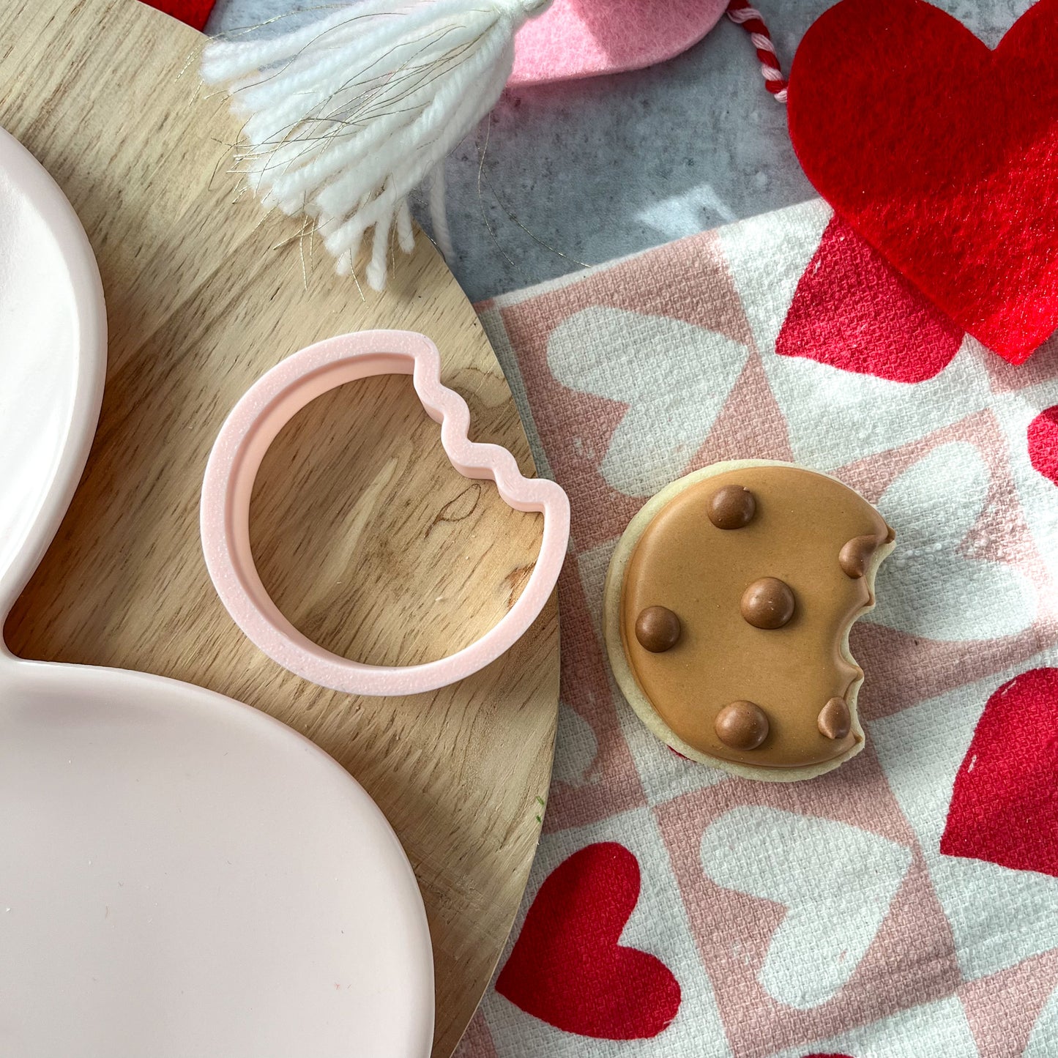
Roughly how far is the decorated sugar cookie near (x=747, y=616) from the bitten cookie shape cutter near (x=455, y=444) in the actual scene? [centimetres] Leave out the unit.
8.4

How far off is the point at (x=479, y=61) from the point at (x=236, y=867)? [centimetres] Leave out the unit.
20.2

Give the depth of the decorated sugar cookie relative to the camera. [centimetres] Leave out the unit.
36.5

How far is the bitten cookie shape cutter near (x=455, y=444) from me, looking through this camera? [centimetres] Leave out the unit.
34.9

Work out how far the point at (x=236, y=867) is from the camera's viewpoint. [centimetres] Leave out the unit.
35.3

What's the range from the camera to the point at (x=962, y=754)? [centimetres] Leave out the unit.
38.4

